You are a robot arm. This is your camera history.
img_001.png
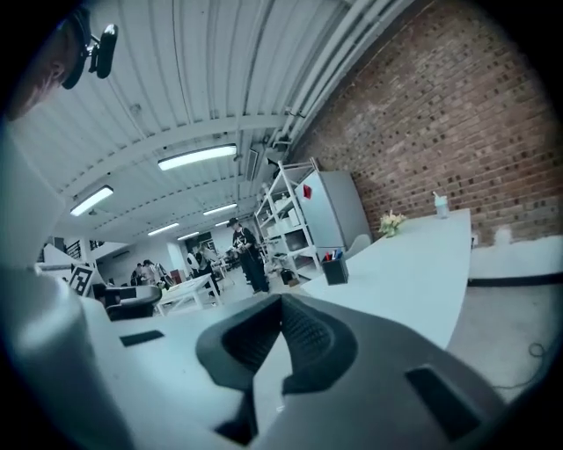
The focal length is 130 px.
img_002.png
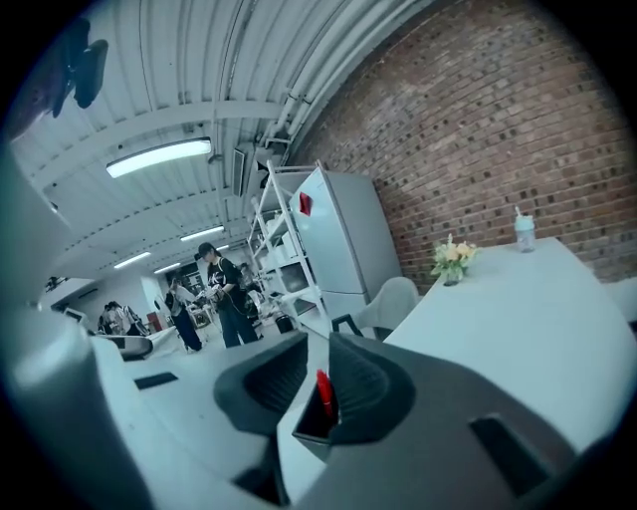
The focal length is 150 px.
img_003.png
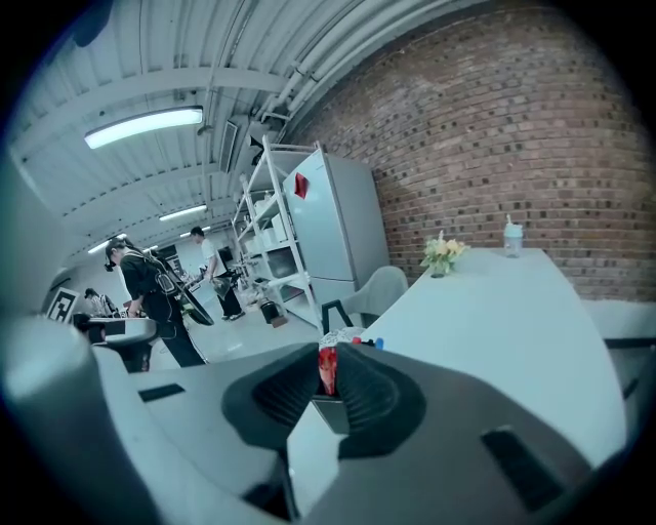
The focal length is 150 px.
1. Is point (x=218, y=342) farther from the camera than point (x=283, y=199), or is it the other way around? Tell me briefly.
Point (x=218, y=342) is more distant.
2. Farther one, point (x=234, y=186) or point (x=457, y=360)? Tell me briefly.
Point (x=234, y=186) is further away.
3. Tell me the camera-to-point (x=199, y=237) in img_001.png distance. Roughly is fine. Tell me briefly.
It's roughly 4.6 metres from the lens.
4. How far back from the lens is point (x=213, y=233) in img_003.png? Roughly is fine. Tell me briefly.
That's 4.0 metres.
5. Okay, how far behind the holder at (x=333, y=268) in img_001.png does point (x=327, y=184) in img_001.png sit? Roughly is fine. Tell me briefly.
That's about 0.8 metres.
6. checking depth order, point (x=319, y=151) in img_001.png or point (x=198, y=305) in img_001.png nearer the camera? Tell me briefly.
I'd say point (x=198, y=305) in img_001.png.
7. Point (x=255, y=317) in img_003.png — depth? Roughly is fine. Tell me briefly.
I'd say 2.4 metres.
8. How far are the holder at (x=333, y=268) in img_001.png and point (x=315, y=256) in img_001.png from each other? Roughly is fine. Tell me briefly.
It comes to 1.3 metres.
